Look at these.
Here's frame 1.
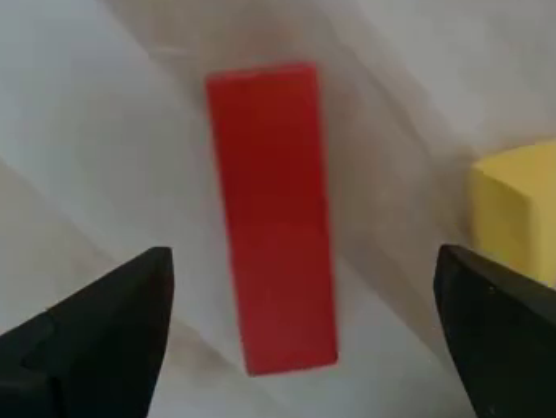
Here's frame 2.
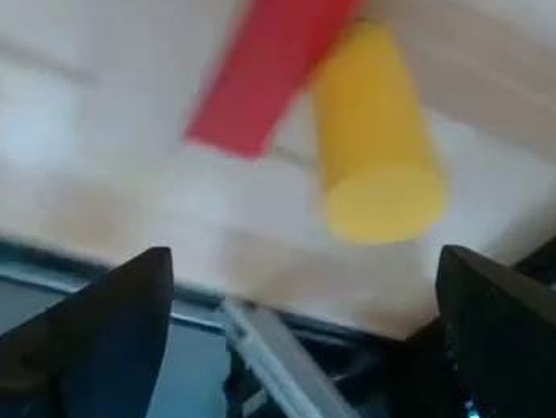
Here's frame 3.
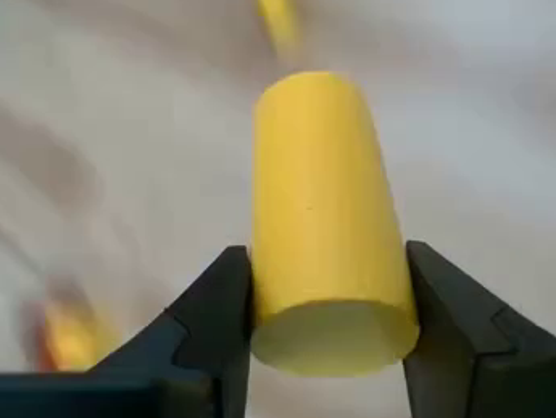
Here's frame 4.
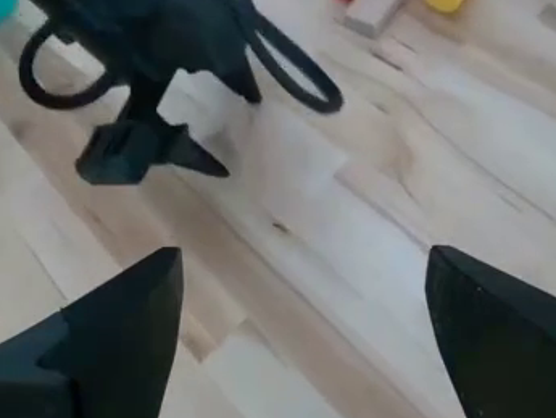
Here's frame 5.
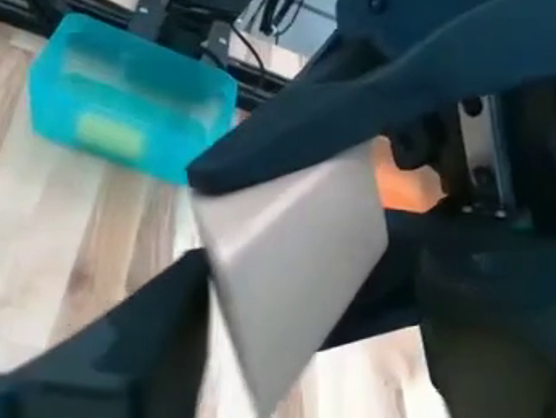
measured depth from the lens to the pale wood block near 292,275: 0.099 m.
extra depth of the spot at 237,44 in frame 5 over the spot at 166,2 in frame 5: 0.185 m.
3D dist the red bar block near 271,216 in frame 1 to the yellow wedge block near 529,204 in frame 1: 0.062 m.
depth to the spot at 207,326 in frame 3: 0.072 m.
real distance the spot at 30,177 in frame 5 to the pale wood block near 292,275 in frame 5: 0.413 m.
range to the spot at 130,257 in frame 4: 0.385 m.
